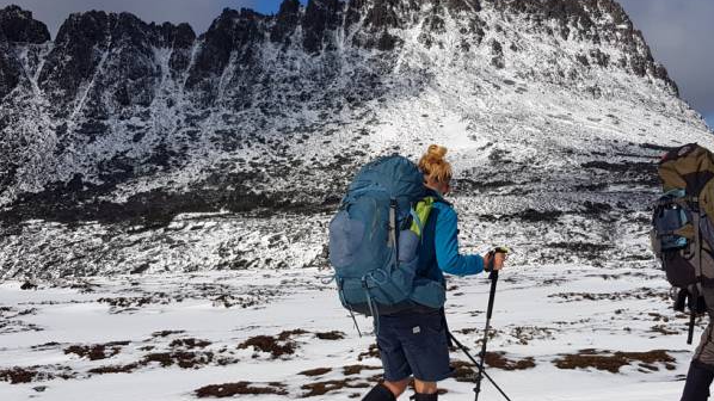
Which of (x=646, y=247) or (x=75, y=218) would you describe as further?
(x=75, y=218)

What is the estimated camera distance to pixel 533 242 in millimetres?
56722

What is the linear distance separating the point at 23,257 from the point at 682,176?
6718cm

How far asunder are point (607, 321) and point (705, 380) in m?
17.8

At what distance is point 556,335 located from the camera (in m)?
20.3

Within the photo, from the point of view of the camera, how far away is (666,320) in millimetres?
22244

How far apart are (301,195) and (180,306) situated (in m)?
43.1

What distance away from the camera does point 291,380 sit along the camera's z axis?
1522cm

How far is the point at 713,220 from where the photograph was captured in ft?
18.8

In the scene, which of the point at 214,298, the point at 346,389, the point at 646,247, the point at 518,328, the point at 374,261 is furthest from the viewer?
the point at 646,247

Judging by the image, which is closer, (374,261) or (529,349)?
(374,261)

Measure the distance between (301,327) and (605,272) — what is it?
26001mm

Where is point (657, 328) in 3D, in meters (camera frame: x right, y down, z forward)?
(9.09, 3.89, 20.33)

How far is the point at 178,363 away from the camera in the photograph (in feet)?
64.2

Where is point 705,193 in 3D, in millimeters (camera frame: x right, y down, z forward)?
(2998, -55, 5769)

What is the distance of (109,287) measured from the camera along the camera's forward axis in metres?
50.3

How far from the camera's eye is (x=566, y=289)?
36.2 metres

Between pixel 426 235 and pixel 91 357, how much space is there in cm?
1974

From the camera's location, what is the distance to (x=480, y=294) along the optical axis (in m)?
37.5

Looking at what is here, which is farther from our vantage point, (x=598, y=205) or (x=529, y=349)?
(x=598, y=205)

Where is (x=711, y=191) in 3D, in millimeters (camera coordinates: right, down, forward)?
(3040, -76, 5746)

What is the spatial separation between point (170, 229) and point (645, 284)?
46.3 meters

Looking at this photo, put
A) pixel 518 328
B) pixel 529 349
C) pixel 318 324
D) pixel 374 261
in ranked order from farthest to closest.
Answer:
pixel 318 324
pixel 518 328
pixel 529 349
pixel 374 261
